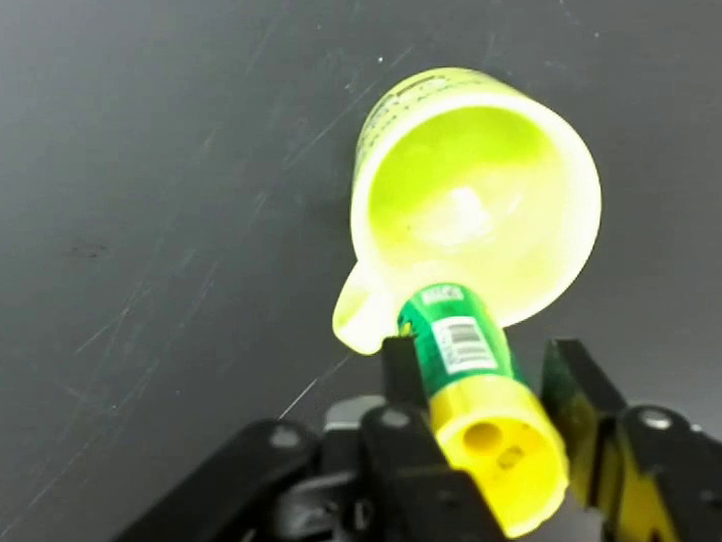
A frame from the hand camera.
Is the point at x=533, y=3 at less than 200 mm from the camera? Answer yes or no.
No
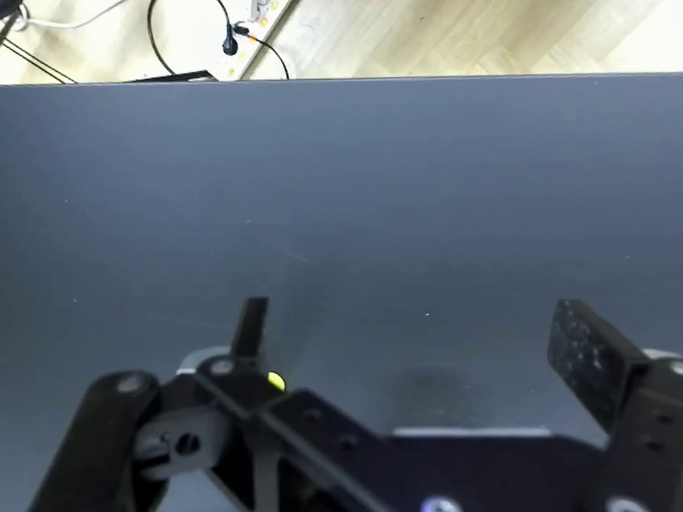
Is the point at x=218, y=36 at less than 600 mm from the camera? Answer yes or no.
No
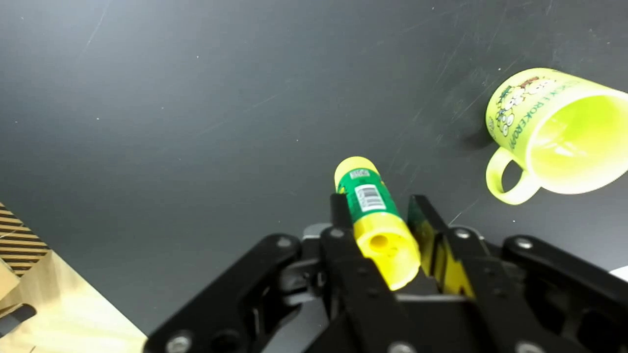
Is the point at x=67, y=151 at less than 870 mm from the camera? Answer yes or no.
Yes
